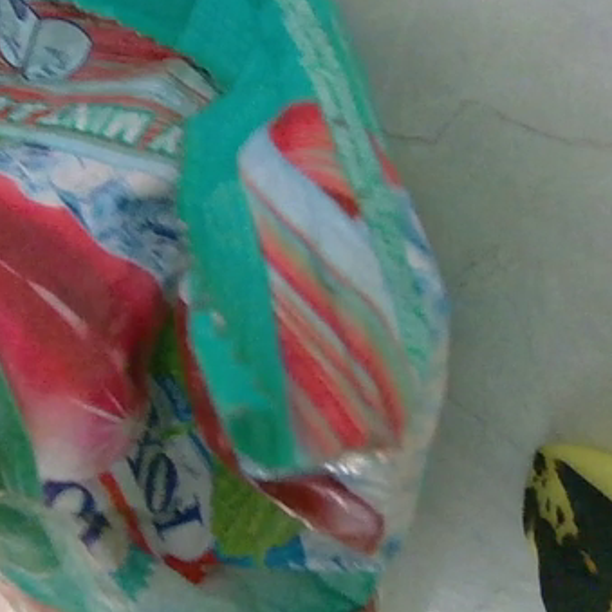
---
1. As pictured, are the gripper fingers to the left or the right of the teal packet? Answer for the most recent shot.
right
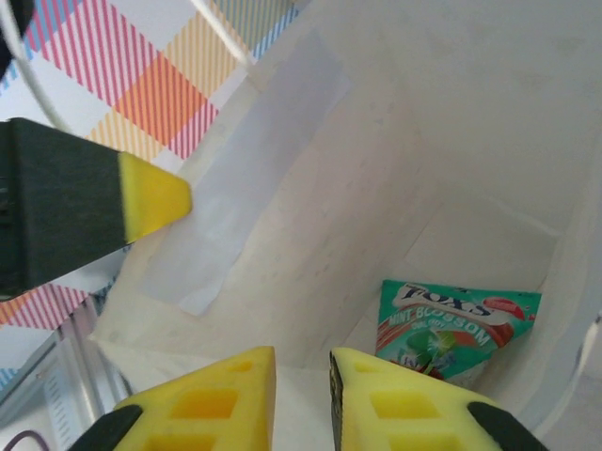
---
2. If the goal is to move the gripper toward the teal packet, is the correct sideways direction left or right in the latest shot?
right
